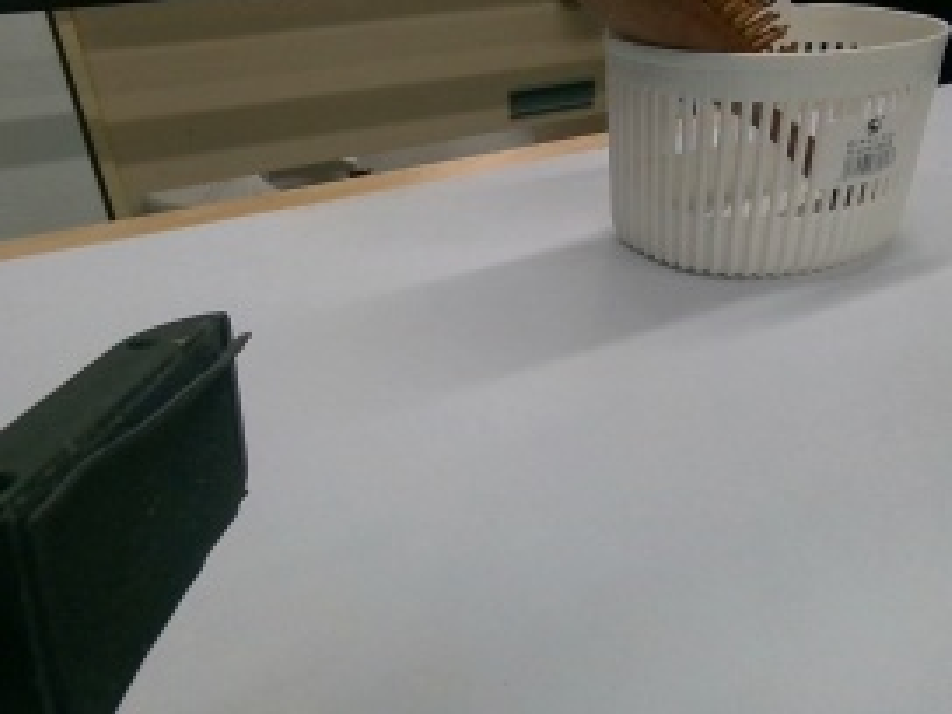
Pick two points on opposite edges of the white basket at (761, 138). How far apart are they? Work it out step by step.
True span ≈ 14.1 cm
Edges: (611, 57), (919, 138)
Span in the image = sqrt((919 - 611)^2 + (138 - 57)^2) = 318 px
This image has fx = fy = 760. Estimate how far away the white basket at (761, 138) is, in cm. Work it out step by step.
Depth = focal length * true span / span in the image = 760 * 14.1 / 318 = 33.7 cm
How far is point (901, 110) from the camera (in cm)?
32.2
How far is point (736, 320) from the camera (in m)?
0.32
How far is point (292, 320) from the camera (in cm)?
32.9
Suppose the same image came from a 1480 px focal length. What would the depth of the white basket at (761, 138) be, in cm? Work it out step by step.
Depth = focal length * true span / span in the image = 1480 * 14.1 / 318 = 65.6 cm
